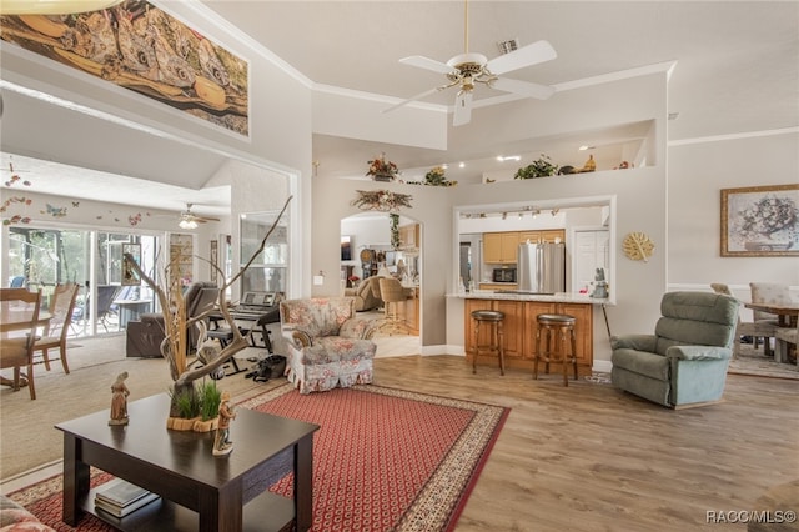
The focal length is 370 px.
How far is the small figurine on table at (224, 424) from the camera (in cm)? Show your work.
Endpoints: (226, 393), (222, 456)
True size ≈ 28.4 cm
Apparent size = √((226 − 222)² + (456 − 393)²) = 63 px
Depth = focal length × true size ÷ apparent size = 370 × 28.4 ÷ 63 = 166.8 cm
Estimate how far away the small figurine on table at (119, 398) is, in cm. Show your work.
Endpoints: (120, 372), (118, 425)
True size ≈ 27.6 cm
Apparent size = √((120 − 118)² + (425 − 372)²) = 53 px
Depth = focal length × true size ÷ apparent size = 370 × 27.6 ÷ 53 = 192.7 cm
